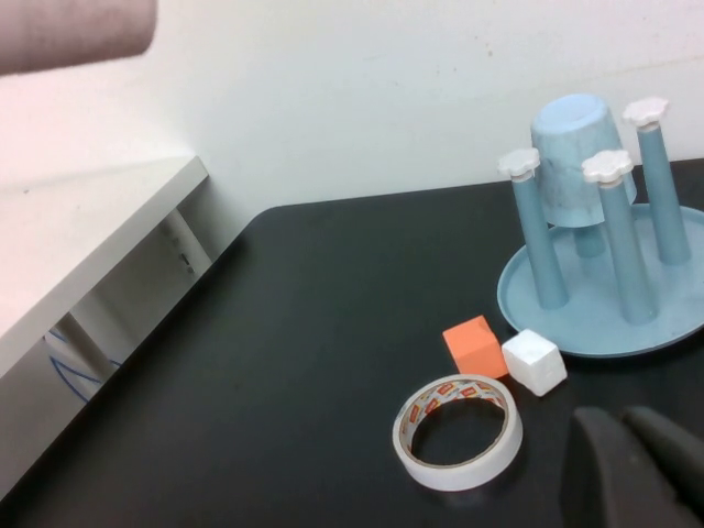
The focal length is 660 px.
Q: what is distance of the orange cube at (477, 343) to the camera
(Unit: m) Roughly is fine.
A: ~0.48m
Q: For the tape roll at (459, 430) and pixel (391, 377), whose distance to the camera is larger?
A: pixel (391, 377)
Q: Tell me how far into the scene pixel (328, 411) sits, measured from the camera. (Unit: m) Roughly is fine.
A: ~0.54m
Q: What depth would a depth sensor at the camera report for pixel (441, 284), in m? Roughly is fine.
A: ~0.61m
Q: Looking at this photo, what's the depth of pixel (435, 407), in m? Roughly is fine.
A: ~0.48m
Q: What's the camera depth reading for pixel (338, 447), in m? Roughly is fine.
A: ~0.50m
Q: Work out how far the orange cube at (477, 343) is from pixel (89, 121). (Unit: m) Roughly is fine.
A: ~0.81m
